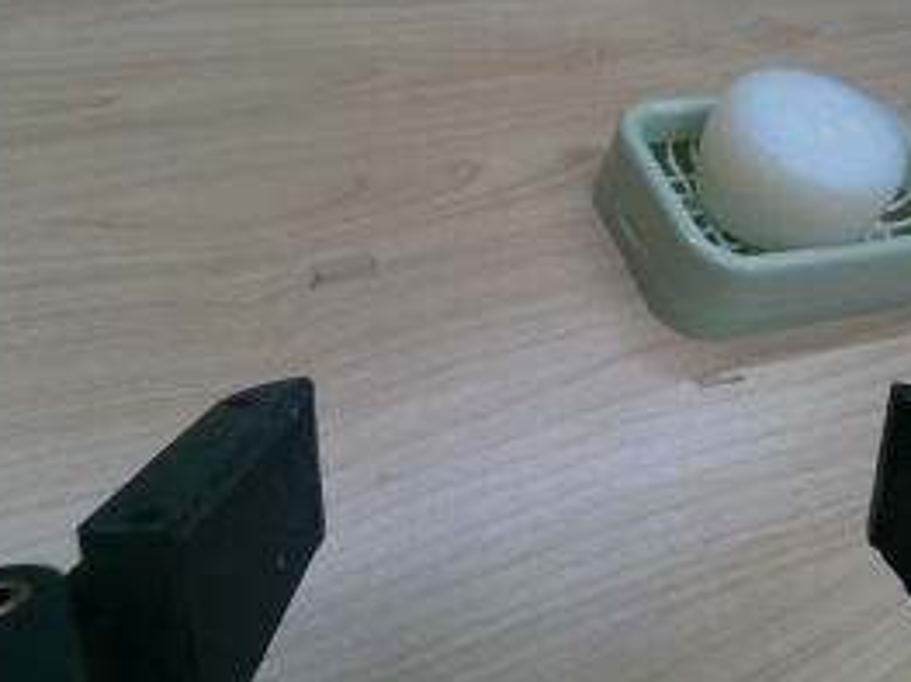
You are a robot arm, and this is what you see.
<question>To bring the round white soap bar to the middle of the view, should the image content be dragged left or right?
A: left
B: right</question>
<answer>A</answer>
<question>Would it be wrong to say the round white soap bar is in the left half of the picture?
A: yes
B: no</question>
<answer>A</answer>
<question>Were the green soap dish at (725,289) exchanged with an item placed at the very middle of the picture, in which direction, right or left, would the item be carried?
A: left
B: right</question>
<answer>B</answer>
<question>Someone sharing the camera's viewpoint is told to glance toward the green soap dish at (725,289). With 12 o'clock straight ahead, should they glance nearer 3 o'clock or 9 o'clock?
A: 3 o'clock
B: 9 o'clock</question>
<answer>A</answer>
